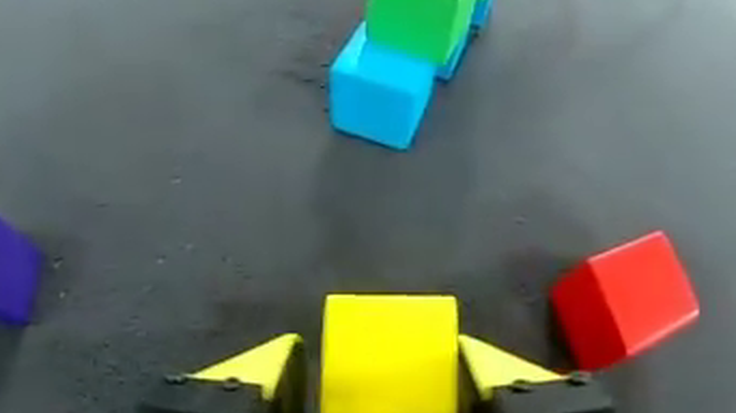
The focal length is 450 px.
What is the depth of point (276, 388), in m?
0.084
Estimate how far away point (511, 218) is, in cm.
15.4
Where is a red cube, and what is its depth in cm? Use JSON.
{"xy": [625, 300], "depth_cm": 10.7}
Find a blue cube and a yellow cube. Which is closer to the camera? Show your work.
Blue cube: at (381, 87), depth ≈ 14.5 cm
Yellow cube: at (390, 349), depth ≈ 9.8 cm
Depths: 9.8 < 14.5
Closer: yellow cube
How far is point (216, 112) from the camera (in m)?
0.174
